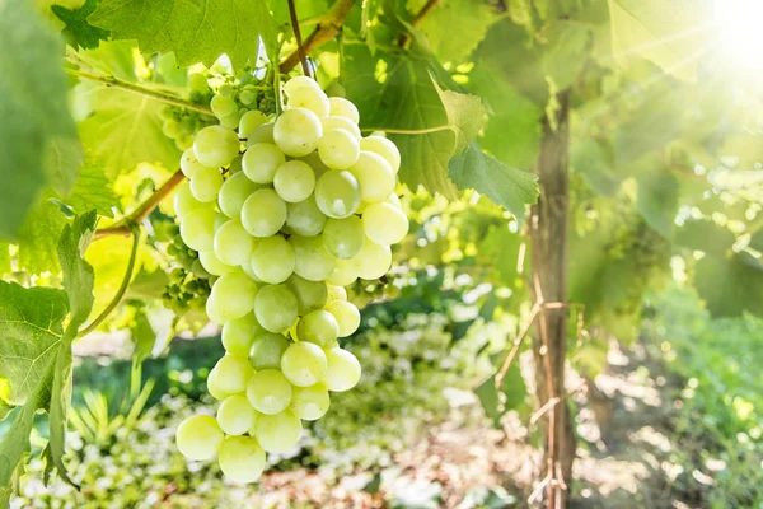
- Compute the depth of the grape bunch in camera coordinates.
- 347 mm
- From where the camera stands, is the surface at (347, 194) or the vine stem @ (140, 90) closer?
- the surface at (347, 194)
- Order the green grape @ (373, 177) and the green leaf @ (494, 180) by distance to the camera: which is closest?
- the green grape
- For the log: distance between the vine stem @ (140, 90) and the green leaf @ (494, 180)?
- 200 mm
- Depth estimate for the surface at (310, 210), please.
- 348 mm
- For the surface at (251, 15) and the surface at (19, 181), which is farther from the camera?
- the surface at (251, 15)
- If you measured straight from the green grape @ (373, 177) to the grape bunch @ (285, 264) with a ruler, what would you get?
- 51 mm
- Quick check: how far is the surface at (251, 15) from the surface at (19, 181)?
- 181 mm
